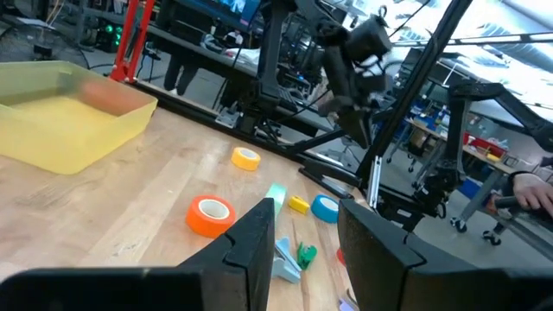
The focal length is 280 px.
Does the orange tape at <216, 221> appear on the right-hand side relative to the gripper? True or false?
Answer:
false
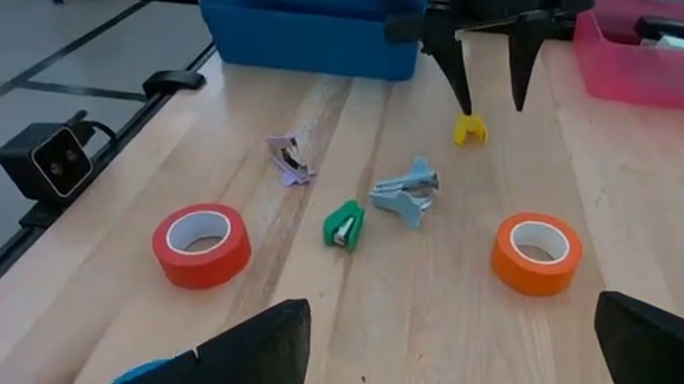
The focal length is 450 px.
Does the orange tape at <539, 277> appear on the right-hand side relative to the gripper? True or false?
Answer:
true
